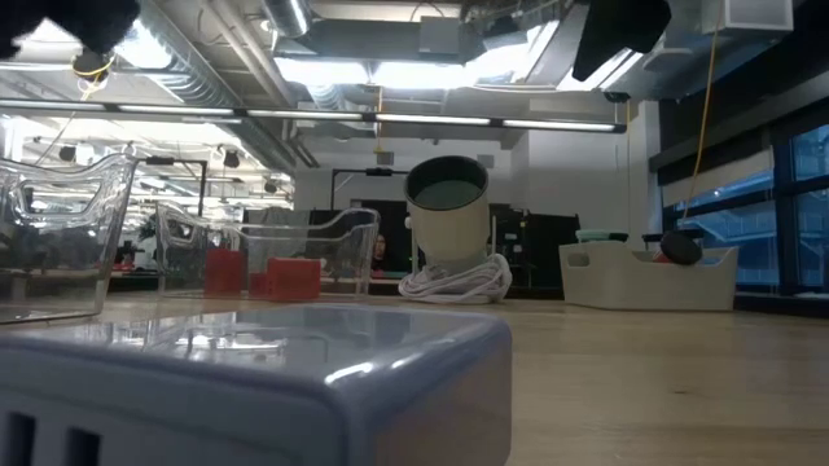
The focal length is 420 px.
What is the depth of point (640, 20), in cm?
33.4
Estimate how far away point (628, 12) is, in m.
0.337
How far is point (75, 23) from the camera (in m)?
0.302
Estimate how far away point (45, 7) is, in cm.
29.3
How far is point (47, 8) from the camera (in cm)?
29.4
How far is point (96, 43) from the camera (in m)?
0.318
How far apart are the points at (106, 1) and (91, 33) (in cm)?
3.3
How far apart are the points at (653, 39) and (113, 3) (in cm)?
41.2
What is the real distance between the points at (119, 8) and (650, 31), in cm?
39.2
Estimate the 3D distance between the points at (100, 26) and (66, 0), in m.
0.022
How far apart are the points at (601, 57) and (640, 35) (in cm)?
3.5
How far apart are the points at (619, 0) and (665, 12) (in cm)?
12.4
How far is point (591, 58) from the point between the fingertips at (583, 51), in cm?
3.9
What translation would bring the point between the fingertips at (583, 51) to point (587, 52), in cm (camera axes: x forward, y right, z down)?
3.4, 1.7, -1.4
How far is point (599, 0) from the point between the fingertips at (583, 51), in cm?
4.2
